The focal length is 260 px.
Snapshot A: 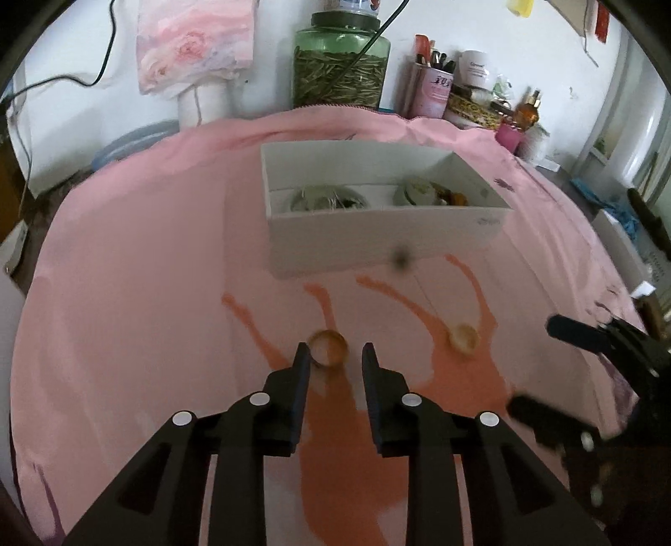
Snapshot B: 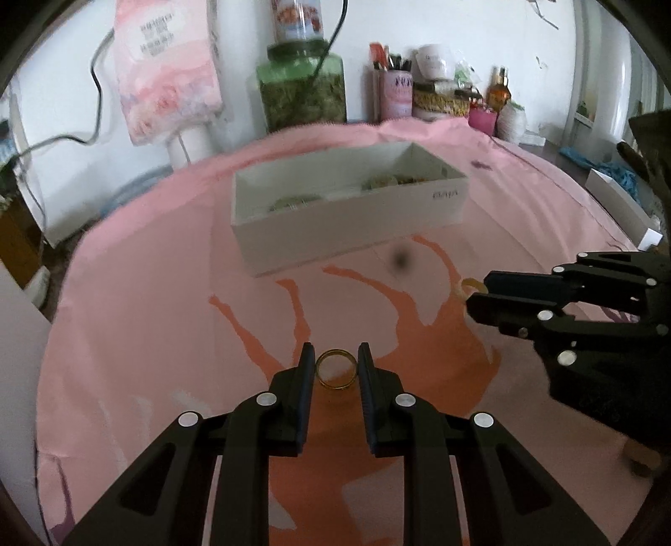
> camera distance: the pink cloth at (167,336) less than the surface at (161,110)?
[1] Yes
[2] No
1
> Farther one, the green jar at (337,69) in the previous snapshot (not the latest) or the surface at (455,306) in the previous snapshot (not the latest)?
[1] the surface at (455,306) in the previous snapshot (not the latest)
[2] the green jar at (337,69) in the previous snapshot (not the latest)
2
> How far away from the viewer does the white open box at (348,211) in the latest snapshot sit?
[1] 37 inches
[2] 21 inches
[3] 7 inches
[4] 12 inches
3
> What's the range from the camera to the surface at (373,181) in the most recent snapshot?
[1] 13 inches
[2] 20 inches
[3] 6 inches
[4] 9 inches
4
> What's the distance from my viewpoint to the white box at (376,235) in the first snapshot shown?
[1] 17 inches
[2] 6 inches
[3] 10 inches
2
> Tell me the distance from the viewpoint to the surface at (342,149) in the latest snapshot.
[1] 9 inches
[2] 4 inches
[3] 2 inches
1
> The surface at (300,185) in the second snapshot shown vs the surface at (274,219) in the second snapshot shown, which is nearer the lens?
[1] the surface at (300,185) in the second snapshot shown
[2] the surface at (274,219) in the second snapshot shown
2
